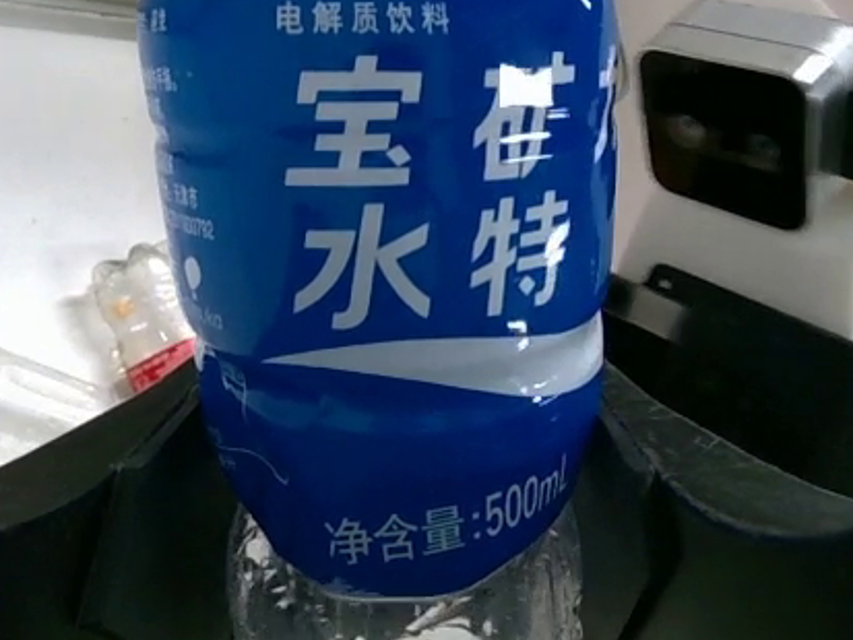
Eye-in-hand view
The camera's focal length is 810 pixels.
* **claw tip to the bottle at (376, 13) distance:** 8.4 cm.
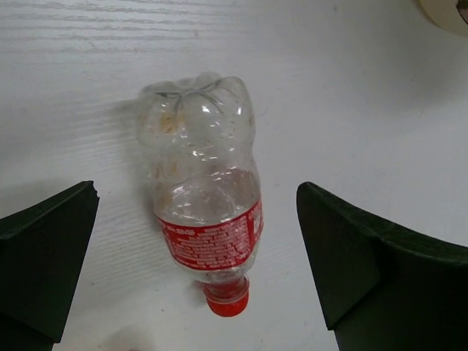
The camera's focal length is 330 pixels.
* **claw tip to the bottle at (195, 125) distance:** 3.0 cm.
